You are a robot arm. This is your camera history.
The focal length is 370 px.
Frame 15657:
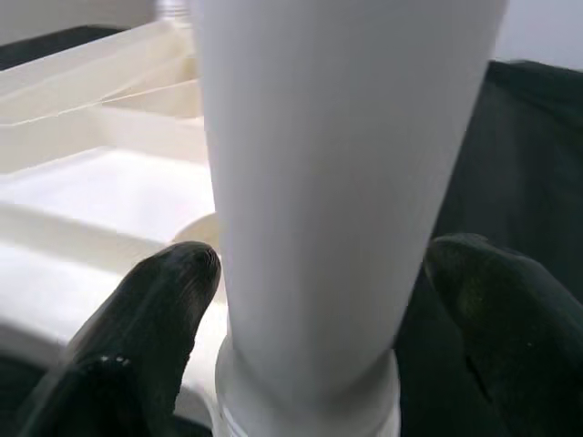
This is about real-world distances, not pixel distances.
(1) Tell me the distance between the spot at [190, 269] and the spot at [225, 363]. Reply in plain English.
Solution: From the spot at [190, 269] to the spot at [225, 363] it is 1.1 inches.
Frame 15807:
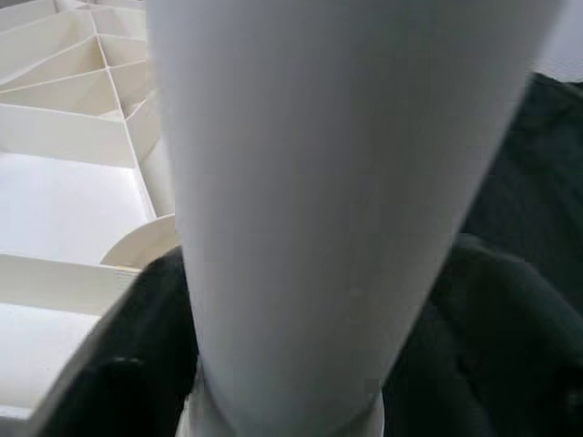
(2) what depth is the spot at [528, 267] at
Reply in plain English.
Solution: The camera's distance to the spot at [528, 267] comes out to 2.6 inches.
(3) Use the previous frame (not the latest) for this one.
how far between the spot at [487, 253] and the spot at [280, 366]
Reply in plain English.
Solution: Going straight from the spot at [487, 253] to the spot at [280, 366] covers 2.0 inches.
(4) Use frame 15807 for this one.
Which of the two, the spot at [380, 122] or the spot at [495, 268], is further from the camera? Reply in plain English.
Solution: Between the spot at [380, 122] and the spot at [495, 268], the object deeper in the scene is the spot at [495, 268].
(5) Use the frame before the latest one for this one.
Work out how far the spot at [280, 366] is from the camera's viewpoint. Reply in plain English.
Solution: The camera sees the spot at [280, 366] at a depth of 3.0 inches.
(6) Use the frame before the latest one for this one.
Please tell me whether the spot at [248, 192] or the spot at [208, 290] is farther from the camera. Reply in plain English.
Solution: From the camera's viewpoint, the farther of the spot at [248, 192] and the spot at [208, 290] is the spot at [208, 290].
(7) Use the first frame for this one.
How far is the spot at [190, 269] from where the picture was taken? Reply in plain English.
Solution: The camera's distance to the spot at [190, 269] comes out to 3.2 inches.
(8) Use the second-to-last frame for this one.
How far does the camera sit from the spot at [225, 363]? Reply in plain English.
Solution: The spot at [225, 363] is at a depth of 3.6 inches.
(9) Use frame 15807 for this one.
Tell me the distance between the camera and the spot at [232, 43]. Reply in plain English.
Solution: The estimated depth of the spot at [232, 43] from the camera is 1.6 inches.
